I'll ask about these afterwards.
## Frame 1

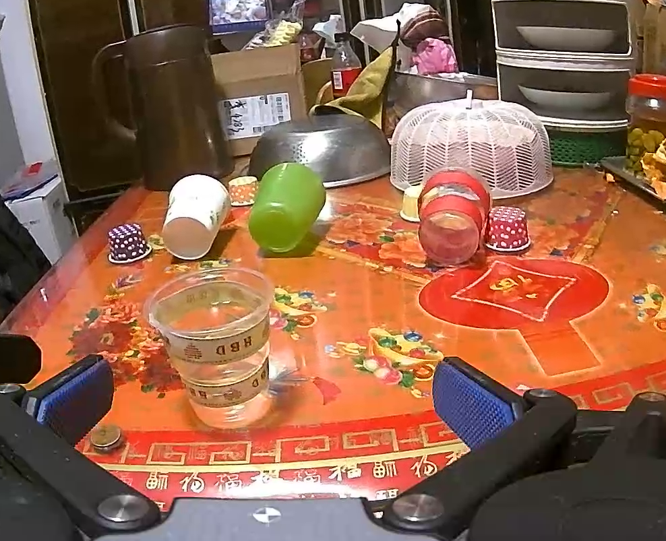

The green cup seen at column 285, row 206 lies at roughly 46.0 centimetres from the camera.
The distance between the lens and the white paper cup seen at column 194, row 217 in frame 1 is 46.5 centimetres.
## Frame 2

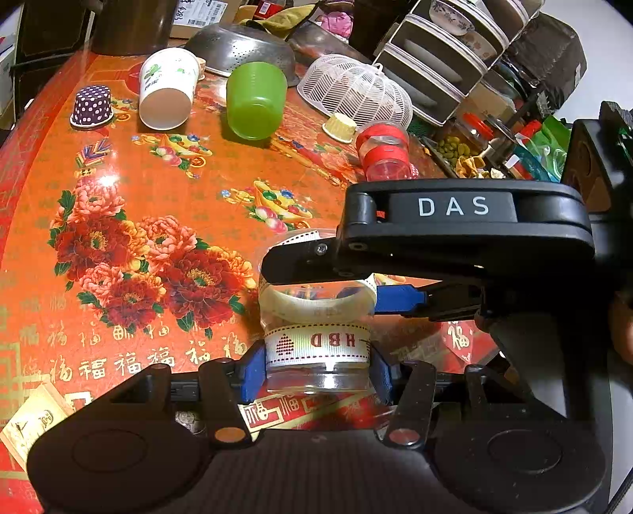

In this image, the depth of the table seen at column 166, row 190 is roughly 19.8 centimetres.
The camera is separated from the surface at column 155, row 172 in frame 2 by 20.1 centimetres.
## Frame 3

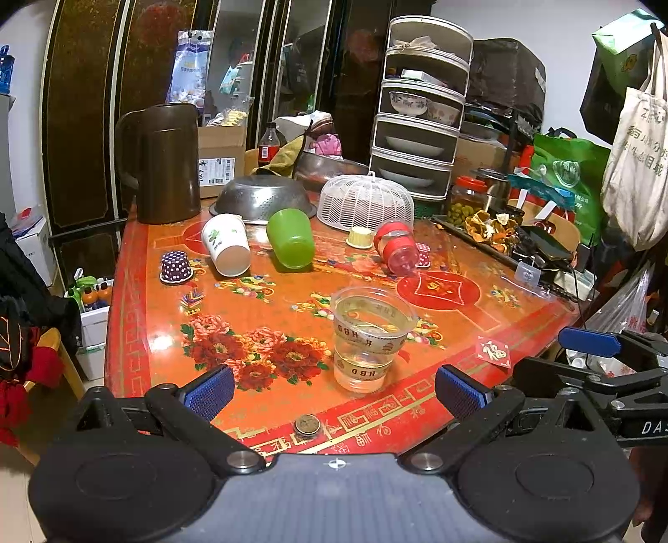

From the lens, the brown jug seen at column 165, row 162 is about 51.2 centimetres away.
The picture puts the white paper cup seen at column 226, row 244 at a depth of 38.0 centimetres.
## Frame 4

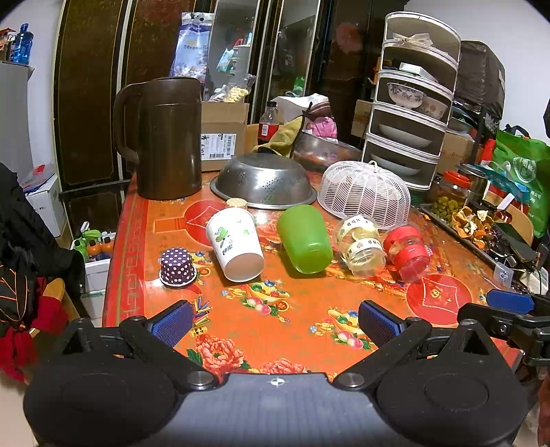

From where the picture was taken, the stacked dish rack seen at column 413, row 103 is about 50.2 centimetres away.
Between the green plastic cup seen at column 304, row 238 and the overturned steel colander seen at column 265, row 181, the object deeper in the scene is the overturned steel colander.
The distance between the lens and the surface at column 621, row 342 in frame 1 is 30.9 centimetres.
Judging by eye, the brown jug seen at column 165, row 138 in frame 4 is 43.3 centimetres from the camera.
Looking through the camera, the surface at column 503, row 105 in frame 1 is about 58.9 centimetres away.
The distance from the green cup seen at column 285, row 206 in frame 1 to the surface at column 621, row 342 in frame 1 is 31.0 centimetres.
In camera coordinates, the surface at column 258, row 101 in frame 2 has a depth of 23.8 centimetres.
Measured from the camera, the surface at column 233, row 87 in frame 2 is 24.7 centimetres away.
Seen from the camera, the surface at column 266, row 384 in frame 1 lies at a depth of 28.9 centimetres.
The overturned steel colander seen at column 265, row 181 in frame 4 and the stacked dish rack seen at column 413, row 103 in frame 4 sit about 42.9 centimetres from each other.
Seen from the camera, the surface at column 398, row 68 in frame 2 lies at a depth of 51.5 centimetres.
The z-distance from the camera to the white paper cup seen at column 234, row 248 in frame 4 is 28.7 centimetres.
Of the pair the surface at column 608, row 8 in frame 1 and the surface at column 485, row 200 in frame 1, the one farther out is the surface at column 608, row 8 in frame 1.
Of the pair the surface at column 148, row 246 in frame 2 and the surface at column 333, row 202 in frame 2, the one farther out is the surface at column 333, row 202 in frame 2.
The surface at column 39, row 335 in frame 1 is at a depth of 38.3 centimetres.
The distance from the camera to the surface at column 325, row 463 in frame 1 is 25.4 centimetres.
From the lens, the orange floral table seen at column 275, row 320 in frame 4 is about 27.4 centimetres away.
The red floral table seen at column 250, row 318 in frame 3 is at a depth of 34.4 centimetres.
